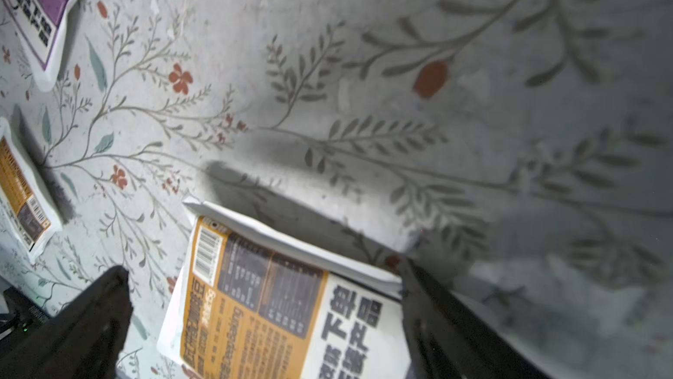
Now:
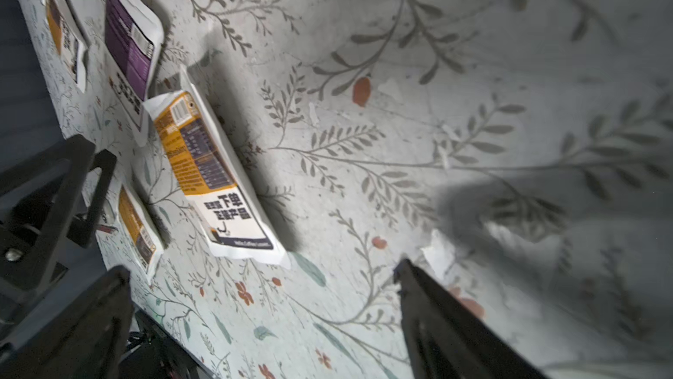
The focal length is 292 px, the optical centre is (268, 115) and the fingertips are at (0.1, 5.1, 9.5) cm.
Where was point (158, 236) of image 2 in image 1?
[55, 209]
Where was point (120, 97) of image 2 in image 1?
[15, 13]
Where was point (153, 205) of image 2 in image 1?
[51, 169]
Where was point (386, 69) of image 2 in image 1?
[480, 57]
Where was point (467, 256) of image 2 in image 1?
[512, 293]
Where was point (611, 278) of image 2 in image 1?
out of view
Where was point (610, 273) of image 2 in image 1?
out of view
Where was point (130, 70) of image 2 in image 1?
out of view
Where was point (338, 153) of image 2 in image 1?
[367, 150]
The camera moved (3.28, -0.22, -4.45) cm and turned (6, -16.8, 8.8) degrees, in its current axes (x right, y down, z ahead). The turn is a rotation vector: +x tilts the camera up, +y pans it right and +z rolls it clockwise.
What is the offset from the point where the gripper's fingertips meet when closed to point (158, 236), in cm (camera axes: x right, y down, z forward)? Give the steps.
Match in image 1: (55, 209)
Lens distortion: small
Corrected for the turn = (55, 209) rotated by (-6, 16.8, -8.8) degrees = (176, 250)
Parallax in x = 176 - 158 = 18 px
Pixels from centre = 176 - 268 = -92 px
Depth = (focal length * move right - pixels from centre * move ahead) / parallax = (292 * 3.28 - (-92) * (-4.45)) / 18 = (957.76 - 409.4) / 18 = 548.36 / 18 = 30.5 cm
Right of the camera ~ -11.5 cm
Down from the camera ~ 11.8 cm
Offset = (right, down, depth) - fingertips = (-11.5, 11.8, 30.5) - (0.1, 5.1, 9.5) = (-11.6, 6.7, 21.0) cm
Is that point where the fingertips would close? no
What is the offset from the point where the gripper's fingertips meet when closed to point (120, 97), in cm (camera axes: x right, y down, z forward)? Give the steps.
Match in image 1: (15, 13)
Lens distortion: small
Corrected for the turn = (15, 13) rotated by (-6, 16.8, -8.8) degrees = (133, 87)
Parallax in x = 133 - 120 = 13 px
Pixels from centre = 133 - 268 = -135 px
Depth = (focal length * move right - pixels from centre * move ahead) / parallax = (292 * 3.28 - (-135) * (-4.45)) / 13 = (957.76 - 600.75) / 13 = 357.01 / 13 = 27.5 cm
Right of the camera = (x - centre x) * depth / focal length = (120 - 268) * 27.5 / 292 = -13.9 cm
Down from the camera = (y - centre y) * depth / focal length = (97 - 115) * 27.5 / 292 = -1.7 cm
Offset = (right, down, depth) - fingertips = (-13.9, -1.7, 27.5) - (0.1, 5.1, 9.5) = (-14.0, -6.8, 18.0) cm
Is that point where the fingertips would close? no
